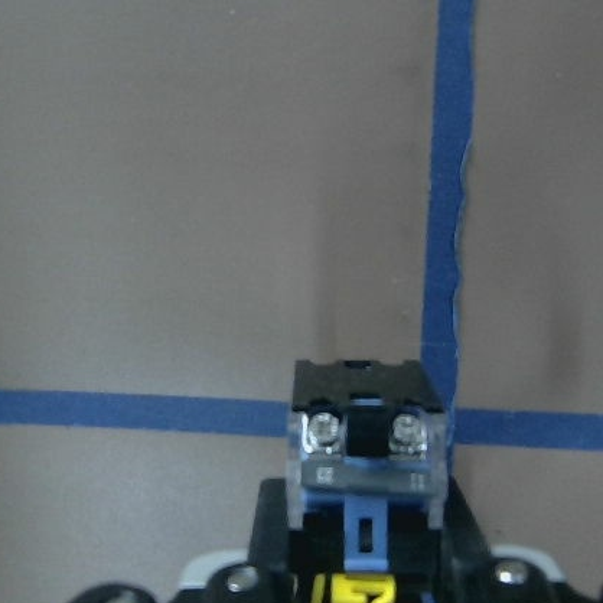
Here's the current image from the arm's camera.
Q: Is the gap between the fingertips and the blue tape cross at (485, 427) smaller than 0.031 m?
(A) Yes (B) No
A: B
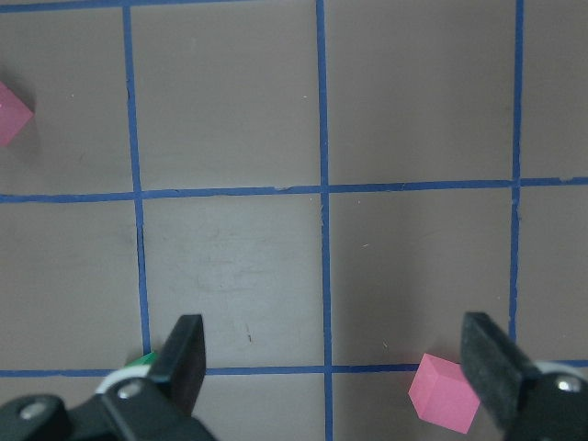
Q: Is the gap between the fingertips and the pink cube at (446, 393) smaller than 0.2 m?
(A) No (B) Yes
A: A
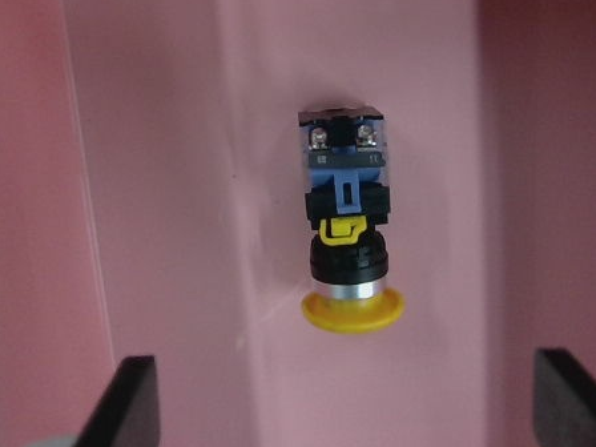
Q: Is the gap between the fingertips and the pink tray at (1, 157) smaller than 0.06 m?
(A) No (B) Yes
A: A
